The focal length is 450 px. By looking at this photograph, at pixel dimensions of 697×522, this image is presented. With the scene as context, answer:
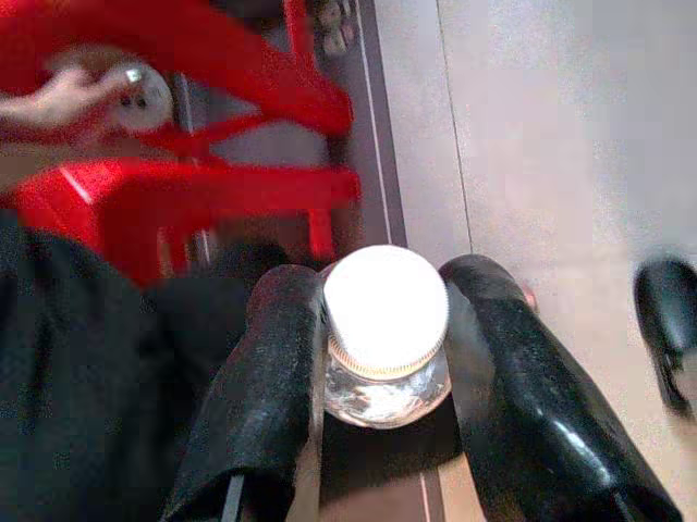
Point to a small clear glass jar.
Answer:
(386, 338)

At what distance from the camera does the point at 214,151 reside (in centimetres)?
89.7

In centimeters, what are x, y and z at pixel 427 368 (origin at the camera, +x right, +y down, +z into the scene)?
(1.7, 2.4, 9.7)

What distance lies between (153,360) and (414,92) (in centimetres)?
64.0

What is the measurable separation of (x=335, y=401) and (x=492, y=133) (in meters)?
0.643

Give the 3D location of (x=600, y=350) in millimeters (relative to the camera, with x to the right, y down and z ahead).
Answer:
(348, 128, 607)

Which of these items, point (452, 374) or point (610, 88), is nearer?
point (452, 374)

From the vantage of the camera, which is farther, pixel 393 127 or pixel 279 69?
pixel 393 127

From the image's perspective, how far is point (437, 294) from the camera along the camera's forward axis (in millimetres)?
90

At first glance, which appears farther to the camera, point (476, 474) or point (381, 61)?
point (381, 61)

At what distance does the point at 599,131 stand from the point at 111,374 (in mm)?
641

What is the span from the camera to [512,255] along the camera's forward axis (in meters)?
0.662

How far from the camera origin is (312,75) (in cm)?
66.4

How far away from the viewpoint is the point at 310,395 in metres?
0.060

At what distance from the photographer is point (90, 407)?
0.602ft

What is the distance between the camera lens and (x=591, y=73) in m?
0.599

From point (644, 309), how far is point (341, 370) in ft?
2.019

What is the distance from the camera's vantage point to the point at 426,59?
0.714 m
